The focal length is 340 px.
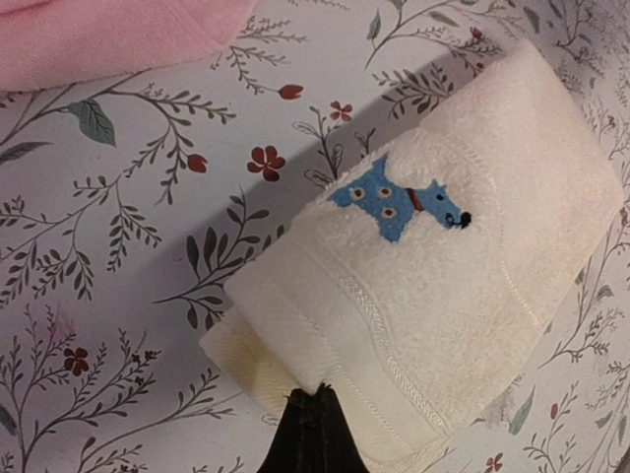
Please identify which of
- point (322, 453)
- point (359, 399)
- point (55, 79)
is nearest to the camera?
point (322, 453)

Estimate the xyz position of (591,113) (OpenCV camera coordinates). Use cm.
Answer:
(23.0, -9.7, 19.9)

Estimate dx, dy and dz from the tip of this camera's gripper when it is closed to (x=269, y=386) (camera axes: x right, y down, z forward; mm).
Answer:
(-17, 7, 24)

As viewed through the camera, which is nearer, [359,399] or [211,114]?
[359,399]

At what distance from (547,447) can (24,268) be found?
322 millimetres

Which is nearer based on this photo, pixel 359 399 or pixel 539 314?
pixel 359 399

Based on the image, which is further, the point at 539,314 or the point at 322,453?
the point at 539,314

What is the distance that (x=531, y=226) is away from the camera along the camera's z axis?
13.8 centimetres

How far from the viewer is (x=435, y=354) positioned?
0.110 m

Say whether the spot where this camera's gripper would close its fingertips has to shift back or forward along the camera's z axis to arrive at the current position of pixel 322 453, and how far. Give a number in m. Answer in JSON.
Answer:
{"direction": "back", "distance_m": 0.032}

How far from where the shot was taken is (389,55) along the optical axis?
0.550 feet

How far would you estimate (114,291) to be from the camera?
12.8 centimetres

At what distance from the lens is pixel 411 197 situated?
0.381ft

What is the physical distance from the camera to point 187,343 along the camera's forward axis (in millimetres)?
131

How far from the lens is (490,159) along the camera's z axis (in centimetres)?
13.0

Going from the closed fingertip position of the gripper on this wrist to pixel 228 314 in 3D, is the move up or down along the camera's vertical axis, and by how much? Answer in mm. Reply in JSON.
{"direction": "up", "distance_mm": 21}

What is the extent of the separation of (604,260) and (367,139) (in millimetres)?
198

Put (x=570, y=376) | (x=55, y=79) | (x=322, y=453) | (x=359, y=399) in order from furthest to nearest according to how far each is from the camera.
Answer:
(x=570, y=376), (x=55, y=79), (x=359, y=399), (x=322, y=453)

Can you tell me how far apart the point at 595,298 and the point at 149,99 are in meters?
0.299

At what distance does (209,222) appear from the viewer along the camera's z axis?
0.139m

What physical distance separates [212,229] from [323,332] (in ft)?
0.228

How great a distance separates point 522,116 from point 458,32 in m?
0.082

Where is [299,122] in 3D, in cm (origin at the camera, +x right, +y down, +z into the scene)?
(-0.6, -5.1, 15.3)

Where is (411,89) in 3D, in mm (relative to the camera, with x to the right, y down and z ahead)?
(54, -77, 166)

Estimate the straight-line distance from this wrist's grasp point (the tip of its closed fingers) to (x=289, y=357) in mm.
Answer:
16

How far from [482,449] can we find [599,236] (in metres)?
0.145

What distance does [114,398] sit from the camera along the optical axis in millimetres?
121
